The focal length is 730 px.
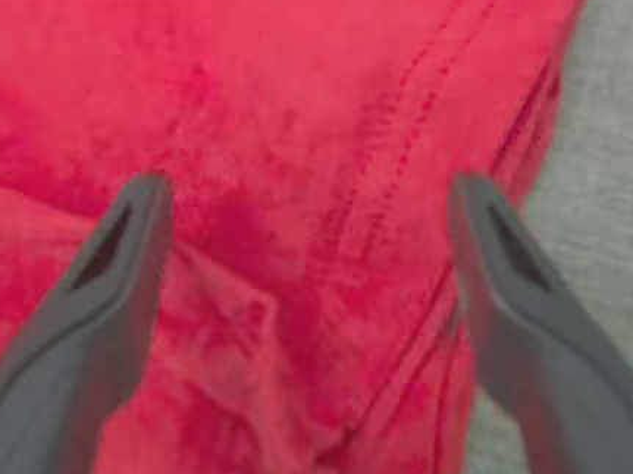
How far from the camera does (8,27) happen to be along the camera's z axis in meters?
0.141

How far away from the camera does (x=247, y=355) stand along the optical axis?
0.128 meters

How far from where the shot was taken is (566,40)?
12.5 cm

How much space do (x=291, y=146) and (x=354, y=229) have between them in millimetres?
19

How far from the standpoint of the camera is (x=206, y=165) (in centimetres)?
13.2

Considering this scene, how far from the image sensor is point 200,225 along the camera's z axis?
0.430ft

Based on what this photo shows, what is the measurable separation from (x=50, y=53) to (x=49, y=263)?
0.137 ft

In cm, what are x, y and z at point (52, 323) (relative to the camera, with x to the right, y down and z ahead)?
(-2.9, 0.9, 8.0)

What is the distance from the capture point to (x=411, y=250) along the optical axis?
0.121 meters

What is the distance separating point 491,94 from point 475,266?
0.134ft

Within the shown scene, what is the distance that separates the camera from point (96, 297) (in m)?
0.084

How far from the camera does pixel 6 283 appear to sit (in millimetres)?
140

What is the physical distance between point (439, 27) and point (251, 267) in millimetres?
54

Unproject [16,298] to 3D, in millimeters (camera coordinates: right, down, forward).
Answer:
(-58, 12, 138)

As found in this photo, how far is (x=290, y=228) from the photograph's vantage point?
0.416 ft

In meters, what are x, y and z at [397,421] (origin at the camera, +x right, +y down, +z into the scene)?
(0.013, 0.031, 0.125)

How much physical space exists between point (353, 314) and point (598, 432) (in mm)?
57

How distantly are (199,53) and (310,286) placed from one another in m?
0.049
